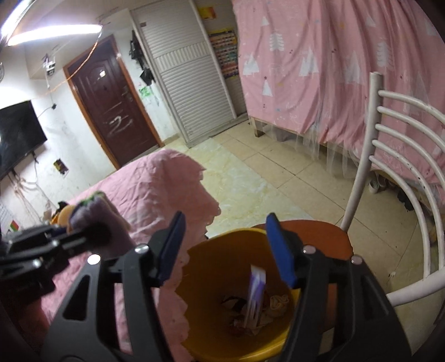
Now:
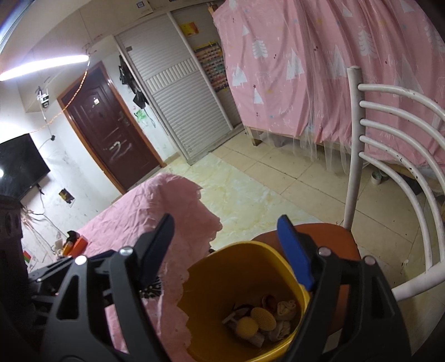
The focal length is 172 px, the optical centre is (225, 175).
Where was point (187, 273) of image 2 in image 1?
[187, 255]
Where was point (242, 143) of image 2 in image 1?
[244, 132]
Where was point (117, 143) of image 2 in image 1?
[118, 118]
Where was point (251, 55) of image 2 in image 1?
[266, 46]
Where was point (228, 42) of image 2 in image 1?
[245, 31]
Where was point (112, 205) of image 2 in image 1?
[109, 177]
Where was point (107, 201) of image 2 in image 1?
[101, 176]
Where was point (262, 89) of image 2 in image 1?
[273, 81]
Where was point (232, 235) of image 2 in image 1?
[224, 223]
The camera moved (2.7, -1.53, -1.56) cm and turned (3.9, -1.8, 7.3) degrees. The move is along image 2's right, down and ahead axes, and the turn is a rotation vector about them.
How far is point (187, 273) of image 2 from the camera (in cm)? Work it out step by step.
Match in image 1: (187, 255)
Lens distortion: too large to triangulate
Depth by eye ≈ 24.0 cm
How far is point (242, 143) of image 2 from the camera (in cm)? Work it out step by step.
Match in image 1: (244, 132)
Lens distortion: small
Corrected for the turn = (244, 132) rotated by (-3.9, 1.8, -7.3) degrees = (244, 142)
Parallax in x = 244 − 242 = 2 px, too small to triangulate
Depth by eye ≈ 205.7 cm
